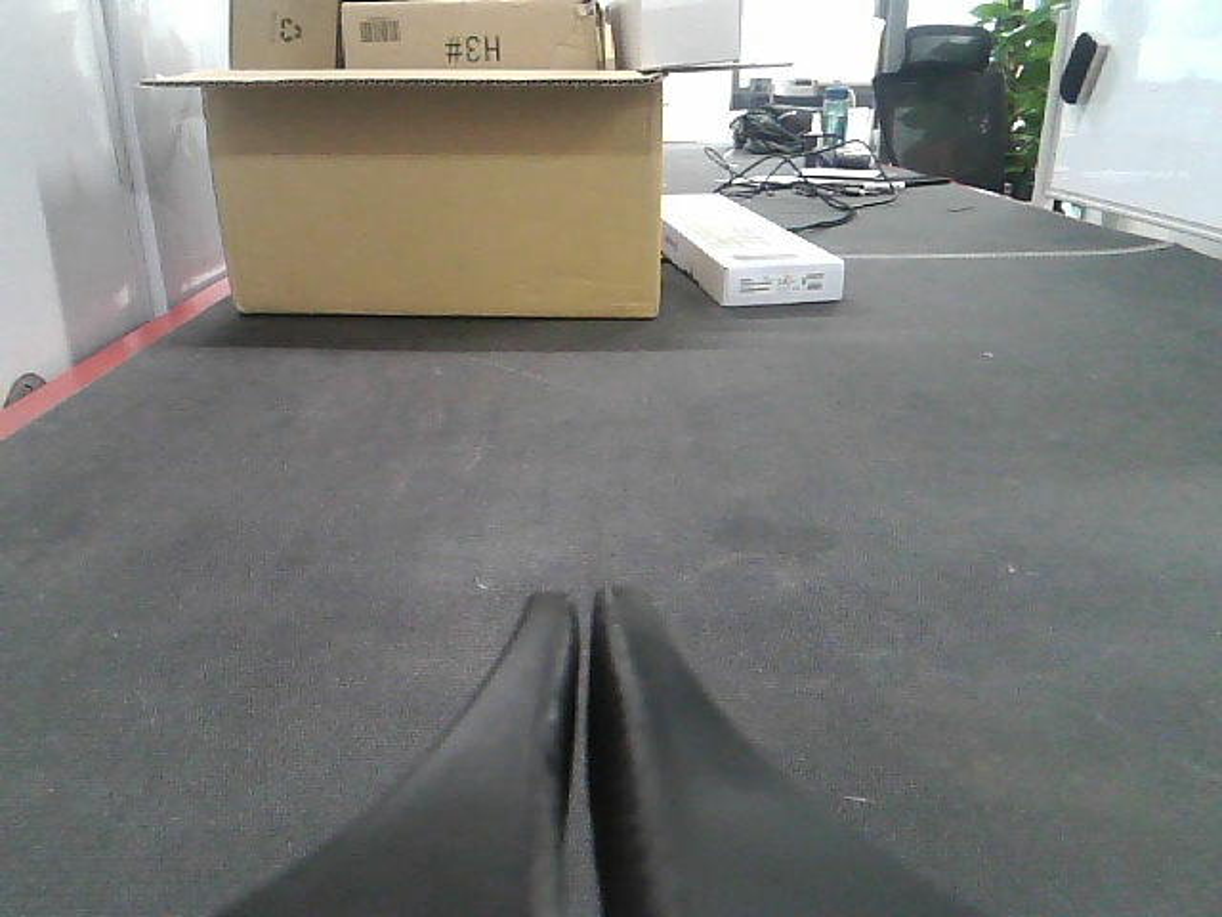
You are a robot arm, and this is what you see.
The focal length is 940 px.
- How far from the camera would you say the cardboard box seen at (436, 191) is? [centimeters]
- 92.5 centimetres
